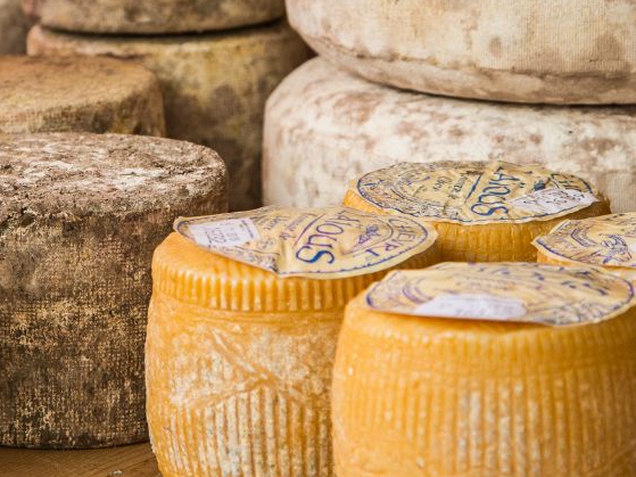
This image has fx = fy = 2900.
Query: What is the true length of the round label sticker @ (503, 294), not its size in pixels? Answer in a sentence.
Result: That's around 3.3 inches.
